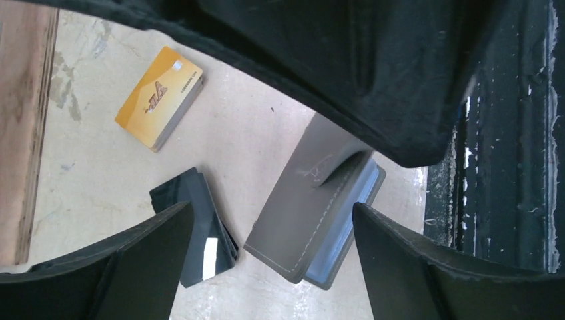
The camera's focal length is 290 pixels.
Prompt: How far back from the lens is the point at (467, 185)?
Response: It's about 24.2 cm away.

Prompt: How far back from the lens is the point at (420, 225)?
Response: It's about 24.7 cm away.

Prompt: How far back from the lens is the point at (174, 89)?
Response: It's about 28.3 cm away.

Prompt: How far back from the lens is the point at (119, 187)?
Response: It's about 29.6 cm away.

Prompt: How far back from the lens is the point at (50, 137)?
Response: It's about 31.6 cm away.

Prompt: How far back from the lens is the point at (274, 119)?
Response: It's about 27.8 cm away.

